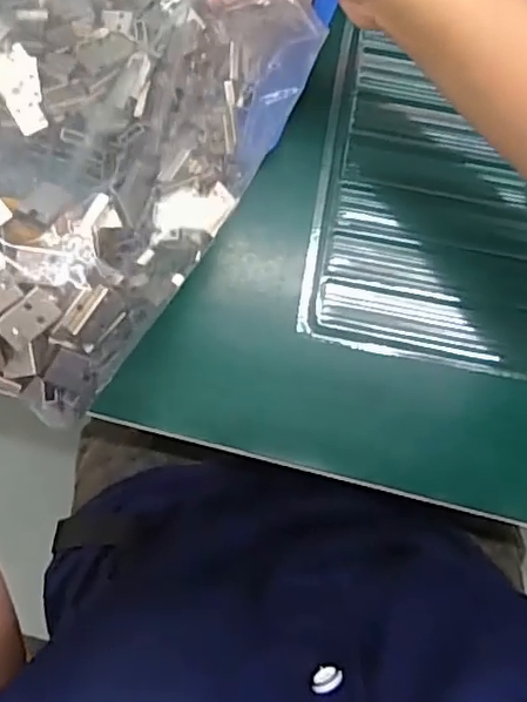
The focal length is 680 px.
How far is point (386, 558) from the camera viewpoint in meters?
0.352

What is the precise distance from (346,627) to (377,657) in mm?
17

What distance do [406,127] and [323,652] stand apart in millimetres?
352

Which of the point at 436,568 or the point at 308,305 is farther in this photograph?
the point at 308,305

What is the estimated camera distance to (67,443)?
1.941 feet

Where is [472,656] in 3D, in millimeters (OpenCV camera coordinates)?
(69, 101, 265)

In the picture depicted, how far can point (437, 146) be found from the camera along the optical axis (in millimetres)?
480

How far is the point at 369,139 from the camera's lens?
0.487 meters

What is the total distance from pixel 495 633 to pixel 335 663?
0.217ft

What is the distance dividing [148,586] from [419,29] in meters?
0.264

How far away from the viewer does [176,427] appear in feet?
1.298

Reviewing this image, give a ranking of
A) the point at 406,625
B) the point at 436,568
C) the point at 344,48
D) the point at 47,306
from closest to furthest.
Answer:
the point at 47,306 → the point at 406,625 → the point at 436,568 → the point at 344,48

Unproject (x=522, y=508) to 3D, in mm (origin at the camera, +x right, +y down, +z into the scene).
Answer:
(139, 81, 410)

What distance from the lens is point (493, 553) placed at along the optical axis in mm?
580

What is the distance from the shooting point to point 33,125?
0.277 meters

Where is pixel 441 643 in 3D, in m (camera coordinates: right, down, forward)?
(0.060, 0.099, 0.269)

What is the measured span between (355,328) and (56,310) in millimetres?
224

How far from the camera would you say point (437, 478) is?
40.2 cm

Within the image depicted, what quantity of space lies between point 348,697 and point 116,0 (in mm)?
309

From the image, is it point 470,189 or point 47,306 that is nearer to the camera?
point 47,306

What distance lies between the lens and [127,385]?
39.1 centimetres

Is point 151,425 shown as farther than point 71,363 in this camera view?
Yes

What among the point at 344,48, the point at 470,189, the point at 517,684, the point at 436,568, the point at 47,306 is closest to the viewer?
the point at 47,306
